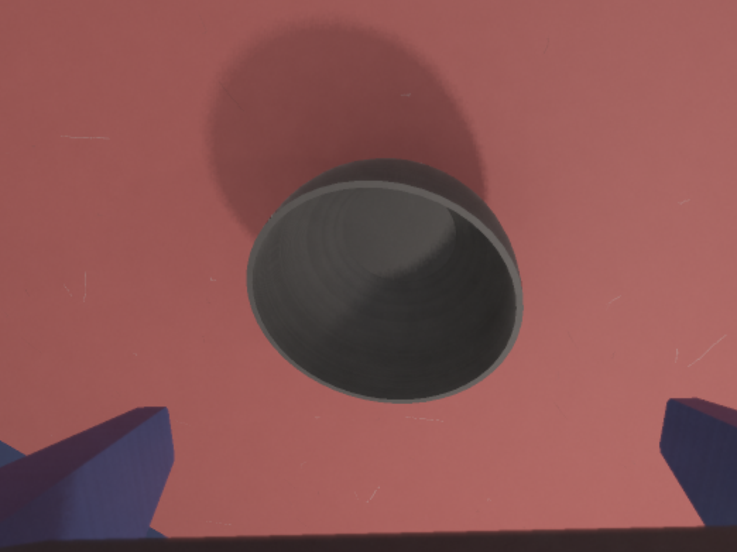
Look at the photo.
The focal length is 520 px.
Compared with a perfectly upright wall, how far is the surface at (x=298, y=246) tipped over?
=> 29 degrees
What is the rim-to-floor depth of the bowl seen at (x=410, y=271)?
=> 5 cm
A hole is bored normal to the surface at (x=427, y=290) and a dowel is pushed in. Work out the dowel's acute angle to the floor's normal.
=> 44 degrees
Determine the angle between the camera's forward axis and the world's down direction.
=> 37 degrees
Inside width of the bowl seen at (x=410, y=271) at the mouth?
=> 10 cm
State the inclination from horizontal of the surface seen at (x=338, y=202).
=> 46 degrees
